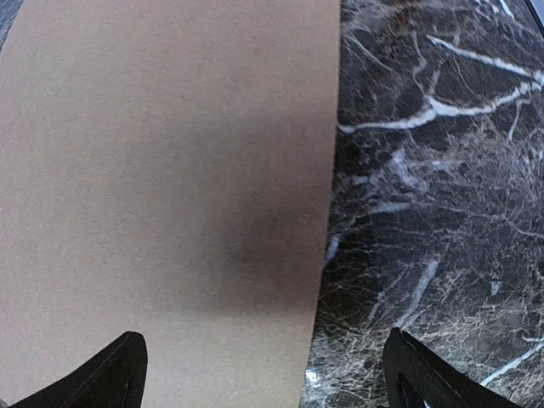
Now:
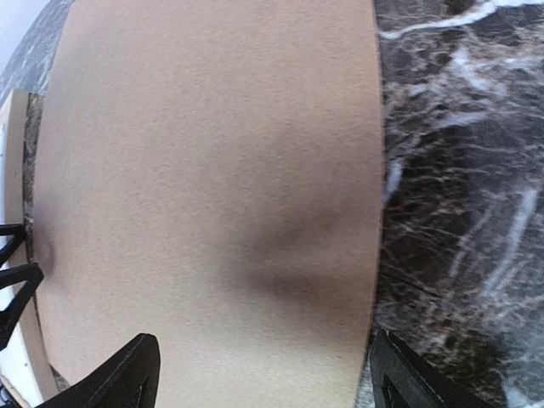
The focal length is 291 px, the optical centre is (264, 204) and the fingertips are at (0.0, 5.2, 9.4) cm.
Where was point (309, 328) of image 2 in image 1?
[260, 358]
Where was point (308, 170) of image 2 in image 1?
[266, 238]
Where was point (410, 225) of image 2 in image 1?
[341, 284]
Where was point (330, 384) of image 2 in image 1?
[278, 399]
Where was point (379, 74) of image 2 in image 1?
[332, 164]
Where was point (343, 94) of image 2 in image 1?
[301, 178]
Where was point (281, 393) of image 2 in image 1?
out of view
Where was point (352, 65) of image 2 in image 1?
[312, 154]
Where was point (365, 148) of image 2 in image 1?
[314, 226]
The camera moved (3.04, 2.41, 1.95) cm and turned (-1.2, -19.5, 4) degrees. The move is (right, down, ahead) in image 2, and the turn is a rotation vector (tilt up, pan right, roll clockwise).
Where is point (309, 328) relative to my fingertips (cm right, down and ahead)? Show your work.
Match in image 1: (260, 358)
Lens distortion: significant, but it mostly cancels in the depth
Corrected for the turn = (260, 358) rotated by (1.2, 19.5, -4) degrees = (373, 356)
Shift in x = 373 - 309 = 64 px
Pixels from centre = 373 - 264 = 109 px
Depth = (focal length * move right - pixels from centre * move ahead) / shift = (291 * 3.04 - 109 * 1.95) / 64 = (884.64 - 212.55) / 64 = 672.09 / 64 = 10.5 cm
Right of the camera ~ 1.7 cm
Down from the camera ~ 4.8 cm
From the fingertips = (right, down, depth) - fingertips = (1.7, 4.8, 10.5) - (0.0, 5.2, 9.4) = (1.7, -0.4, 1.1) cm
If I closed now, would that point be between the fingertips? maybe
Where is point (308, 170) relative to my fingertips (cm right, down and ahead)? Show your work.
Match in image 1: (266, 238)
Lens distortion: small
Corrected for the turn = (266, 238) rotated by (1.2, 19.5, -4) degrees = (371, 230)
Shift in x = 371 - 308 = 63 px
Pixels from centre = 371 - 264 = 107 px
Depth = (focal length * move right - pixels from centre * move ahead) / shift = (291 * 3.04 - 107 * 1.95) / 63 = (884.64 - 208.65) / 63 = 675.99 / 63 = 10.7 cm
Right of the camera = (x - centre x) * depth / focal length = (308 - 264) * 10.7 / 291 = 1.6 cm
Down from the camera = (y - centre y) * depth / focal length = (170 - 204) * 10.7 / 291 = -1.3 cm
From the fingertips = (right, down, depth) - fingertips = (1.6, -1.3, 10.7) - (0.0, 5.2, 9.4) = (1.6, -6.5, 1.3) cm
If I closed now, would that point be between the fingertips? no
